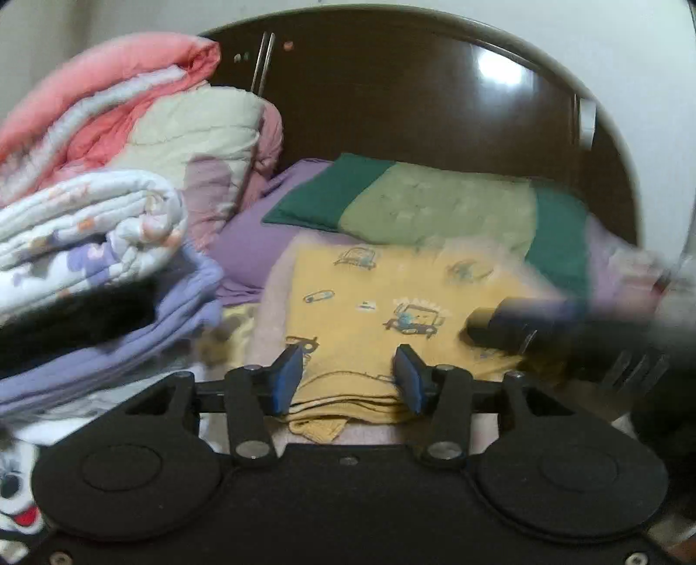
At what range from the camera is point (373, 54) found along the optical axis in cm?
57.2

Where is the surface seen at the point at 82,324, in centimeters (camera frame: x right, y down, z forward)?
(-15.8, 2.6, 14.2)

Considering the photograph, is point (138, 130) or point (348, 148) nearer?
point (138, 130)

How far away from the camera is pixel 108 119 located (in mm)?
410

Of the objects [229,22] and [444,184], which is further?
[229,22]

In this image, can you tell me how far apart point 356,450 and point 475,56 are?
28.29 inches

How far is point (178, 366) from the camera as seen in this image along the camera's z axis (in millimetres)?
197

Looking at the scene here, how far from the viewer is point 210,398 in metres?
0.087

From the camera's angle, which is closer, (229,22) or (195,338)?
(195,338)

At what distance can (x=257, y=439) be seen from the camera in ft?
0.205

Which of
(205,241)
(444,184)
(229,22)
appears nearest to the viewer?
(205,241)

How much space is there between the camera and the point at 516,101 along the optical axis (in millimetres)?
513

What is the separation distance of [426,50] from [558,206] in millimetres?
420

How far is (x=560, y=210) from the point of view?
41.0 cm

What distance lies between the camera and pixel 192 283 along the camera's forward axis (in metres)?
0.193

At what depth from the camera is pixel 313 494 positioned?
1.98 inches

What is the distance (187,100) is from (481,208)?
0.527 m

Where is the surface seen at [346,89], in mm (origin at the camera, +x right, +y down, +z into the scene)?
(-8, -402, 598)

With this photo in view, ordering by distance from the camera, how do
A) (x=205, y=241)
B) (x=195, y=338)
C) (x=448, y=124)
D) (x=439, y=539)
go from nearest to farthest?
(x=439, y=539), (x=195, y=338), (x=205, y=241), (x=448, y=124)

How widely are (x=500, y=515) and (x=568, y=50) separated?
3.192ft

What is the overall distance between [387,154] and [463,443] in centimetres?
60.0

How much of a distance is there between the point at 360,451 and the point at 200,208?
16.56 inches

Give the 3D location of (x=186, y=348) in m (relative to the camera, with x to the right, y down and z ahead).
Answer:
(-0.114, 0.047, 0.202)
